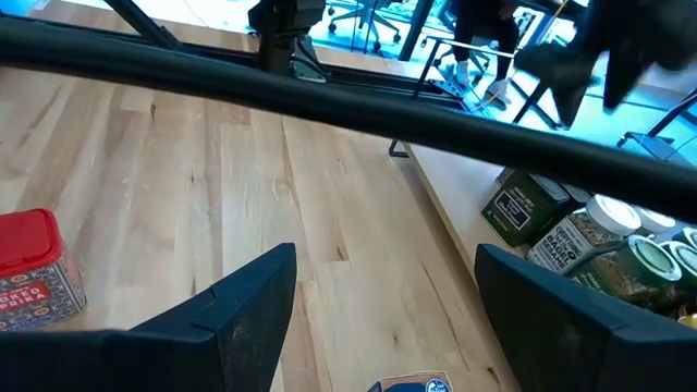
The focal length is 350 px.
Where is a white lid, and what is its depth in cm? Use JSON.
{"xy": [611, 211], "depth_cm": 32.1}
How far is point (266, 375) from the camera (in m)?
0.081
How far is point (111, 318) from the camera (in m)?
0.280
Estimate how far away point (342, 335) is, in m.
0.326
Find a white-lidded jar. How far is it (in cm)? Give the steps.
Position in the image: (589, 233)
Endpoints: (568, 216), (596, 253)
Apparent size = √((596 − 568)² + (253 − 216)²) = 46 px
True size ≈ 4.2 cm
Depth = focal length × true size ÷ apparent size = 350 × 4.2 ÷ 46 = 32.0 cm
